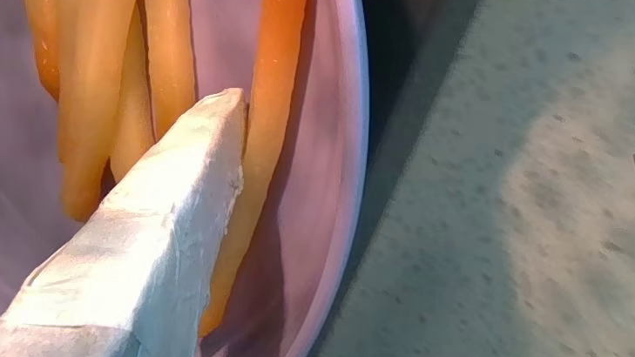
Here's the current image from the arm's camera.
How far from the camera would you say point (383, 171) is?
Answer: From the lens, point (383, 171) is about 17.8 cm away.
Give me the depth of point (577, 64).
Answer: Looking through the camera, point (577, 64) is about 13.9 cm away.
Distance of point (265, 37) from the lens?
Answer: In this image, the depth of point (265, 37) is roughly 12.6 cm.
